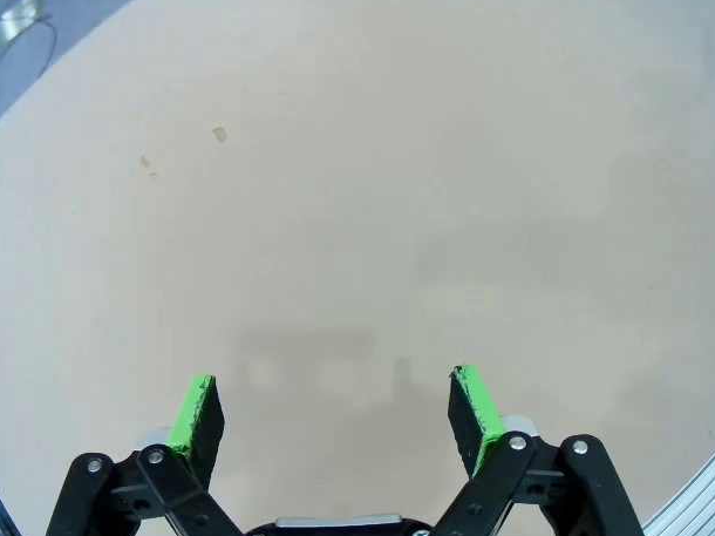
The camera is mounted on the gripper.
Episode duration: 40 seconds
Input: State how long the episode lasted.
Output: 40 seconds
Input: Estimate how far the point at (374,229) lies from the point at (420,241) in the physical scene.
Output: Approximately 1.1 in
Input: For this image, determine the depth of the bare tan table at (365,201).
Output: Approximately 10.1 in
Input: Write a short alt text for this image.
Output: An open gripper reaches over an empty, light-coloured surface.
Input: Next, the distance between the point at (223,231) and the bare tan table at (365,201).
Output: Approximately 3.6 in
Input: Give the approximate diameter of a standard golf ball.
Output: About 43 mm
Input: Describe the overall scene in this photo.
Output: A robotic gripper with two open black fingers tipped in bright green hovers over a bare, pale surface with a curved edge. The surface has a few small marks and soft shadows on it. A bluish-grey area shows in the top left corner, and a ridged silvery piece is at the bottom right.
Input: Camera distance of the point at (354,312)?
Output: Approximately 9.8 in
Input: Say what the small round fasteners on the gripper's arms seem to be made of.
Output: Shiny metal
